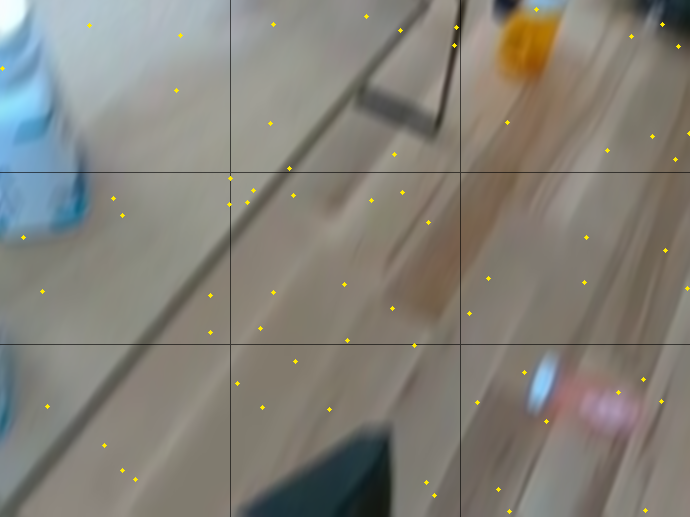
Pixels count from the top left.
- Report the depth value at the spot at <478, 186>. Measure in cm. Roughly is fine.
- The z-distance from the camera to the spot at <478, 186> is 55cm.
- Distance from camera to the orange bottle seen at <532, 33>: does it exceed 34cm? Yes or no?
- yes
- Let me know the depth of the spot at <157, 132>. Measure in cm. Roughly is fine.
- The distance between the lens and the spot at <157, 132> is 37cm.
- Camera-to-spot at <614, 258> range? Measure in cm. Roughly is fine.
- Looking through the camera, the spot at <614, 258> is about 52cm away.
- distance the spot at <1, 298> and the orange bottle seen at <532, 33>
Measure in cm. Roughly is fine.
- The distance of the spot at <1, 298> from the orange bottle seen at <532, 33> is about 41cm.
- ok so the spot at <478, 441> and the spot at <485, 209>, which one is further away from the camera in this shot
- Of the spot at <478, 441> and the spot at <485, 209>, the camera is farther from the spot at <485, 209>.
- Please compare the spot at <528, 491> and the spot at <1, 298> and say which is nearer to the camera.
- In the comparison between the spot at <528, 491> and the spot at <1, 298>, the closer to the camera is the spot at <1, 298>.
